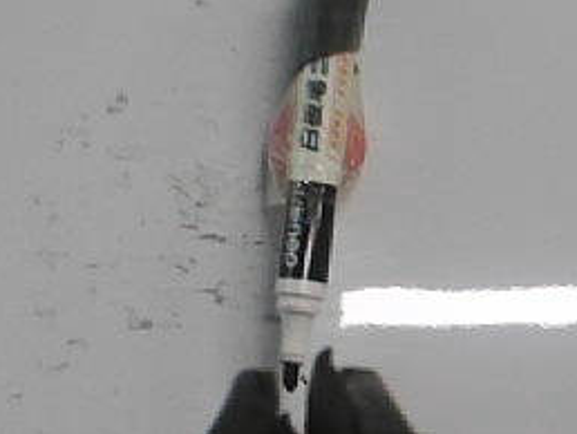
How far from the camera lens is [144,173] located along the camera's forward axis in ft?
1.104

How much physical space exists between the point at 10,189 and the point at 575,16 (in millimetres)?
184

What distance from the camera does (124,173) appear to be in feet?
1.103

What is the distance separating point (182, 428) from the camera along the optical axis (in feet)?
1.068

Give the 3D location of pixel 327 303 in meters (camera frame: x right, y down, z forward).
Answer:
(0.012, 0.026, 0.332)

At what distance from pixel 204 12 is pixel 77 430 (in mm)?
133

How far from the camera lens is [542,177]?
0.339 metres

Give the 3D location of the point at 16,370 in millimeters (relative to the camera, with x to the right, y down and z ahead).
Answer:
(-80, 45, 327)

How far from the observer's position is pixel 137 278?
0.332m

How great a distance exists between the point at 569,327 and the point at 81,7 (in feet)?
0.591

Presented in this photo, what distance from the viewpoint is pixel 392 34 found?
0.344m

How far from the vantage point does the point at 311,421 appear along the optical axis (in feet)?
0.390

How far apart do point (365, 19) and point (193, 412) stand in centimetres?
12.7

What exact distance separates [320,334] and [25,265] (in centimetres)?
9.1

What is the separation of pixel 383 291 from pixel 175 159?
76 millimetres

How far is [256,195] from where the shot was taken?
33.6 cm

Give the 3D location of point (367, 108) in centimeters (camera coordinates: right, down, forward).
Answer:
(2.5, -3.4, 34.1)

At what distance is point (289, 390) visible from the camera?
318mm
